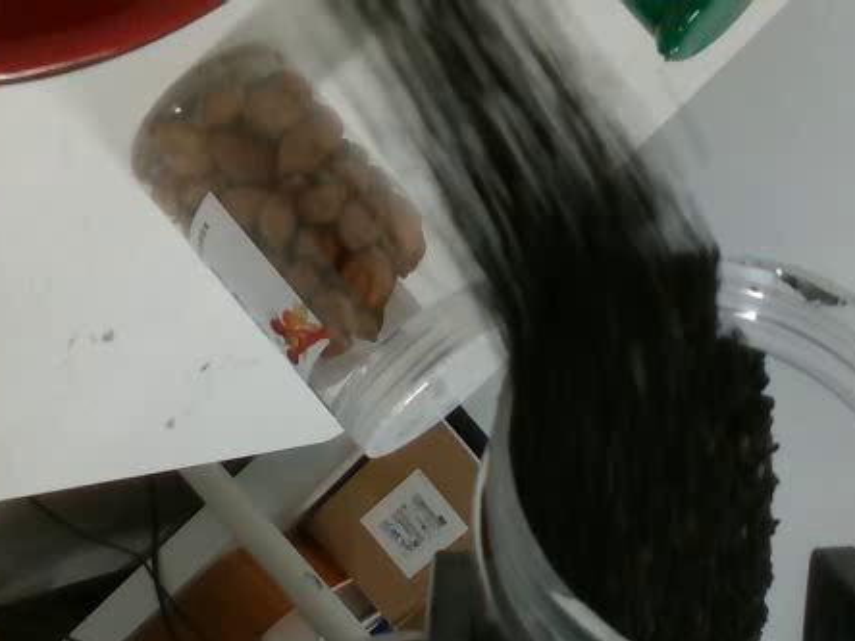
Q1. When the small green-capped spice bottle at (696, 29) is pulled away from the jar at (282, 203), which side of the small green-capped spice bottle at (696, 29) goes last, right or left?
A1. left

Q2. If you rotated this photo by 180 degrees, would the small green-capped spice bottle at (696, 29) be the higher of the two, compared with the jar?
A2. no

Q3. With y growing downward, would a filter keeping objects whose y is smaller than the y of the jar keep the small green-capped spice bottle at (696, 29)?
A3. yes

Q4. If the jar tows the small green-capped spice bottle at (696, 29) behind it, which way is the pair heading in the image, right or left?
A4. left

